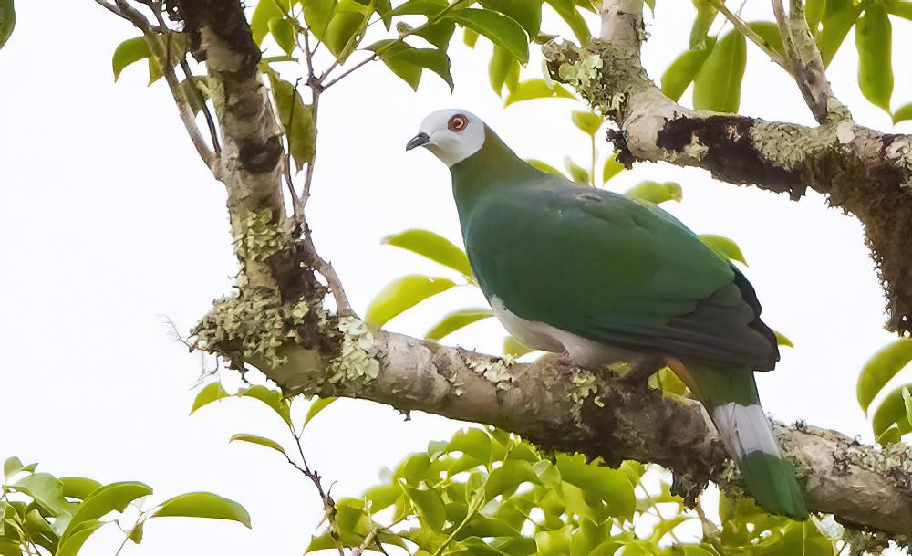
The green leaf located at (202, 508) is at a depth of 4 feet.
In camera coordinates, point (525, 307) has a depth of 5 feet.
In camera coordinates, point (658, 293) has a depth of 4 feet.
The depth of point (672, 420) is 4 feet.
Measured from the camera, point (409, 387) is 4 feet away.
